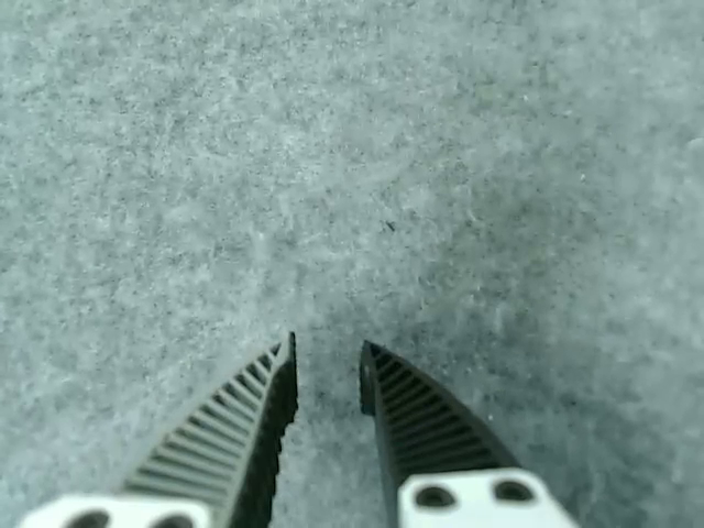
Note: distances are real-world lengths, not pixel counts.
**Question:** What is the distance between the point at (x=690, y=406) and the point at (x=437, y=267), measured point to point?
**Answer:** I get 0.074m.

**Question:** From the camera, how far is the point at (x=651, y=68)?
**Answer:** I'd estimate 0.156m.

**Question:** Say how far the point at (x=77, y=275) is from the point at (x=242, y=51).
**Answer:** Looks like 0.089m.

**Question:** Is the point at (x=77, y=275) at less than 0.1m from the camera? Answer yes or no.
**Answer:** No.

